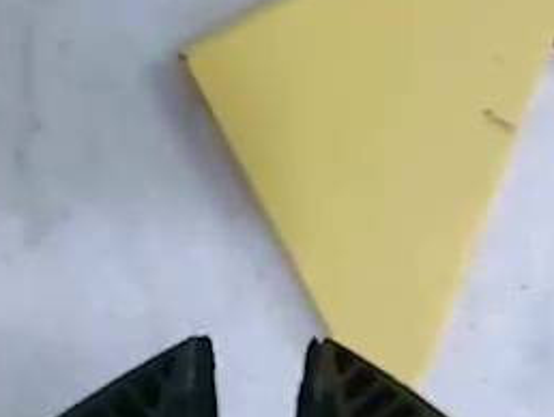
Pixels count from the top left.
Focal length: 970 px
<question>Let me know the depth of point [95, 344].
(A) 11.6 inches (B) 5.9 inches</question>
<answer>(B) 5.9 inches</answer>
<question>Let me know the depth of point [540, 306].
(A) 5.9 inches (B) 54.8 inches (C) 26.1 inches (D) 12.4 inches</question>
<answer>(A) 5.9 inches</answer>
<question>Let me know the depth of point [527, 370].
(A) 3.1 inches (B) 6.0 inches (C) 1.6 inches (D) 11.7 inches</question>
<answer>(B) 6.0 inches</answer>
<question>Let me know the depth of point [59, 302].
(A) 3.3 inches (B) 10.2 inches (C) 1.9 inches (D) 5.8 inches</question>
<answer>(D) 5.8 inches</answer>
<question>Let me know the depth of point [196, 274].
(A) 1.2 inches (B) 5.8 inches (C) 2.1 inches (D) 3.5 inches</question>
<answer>(B) 5.8 inches</answer>
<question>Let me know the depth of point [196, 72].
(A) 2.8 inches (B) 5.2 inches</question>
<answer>(B) 5.2 inches</answer>
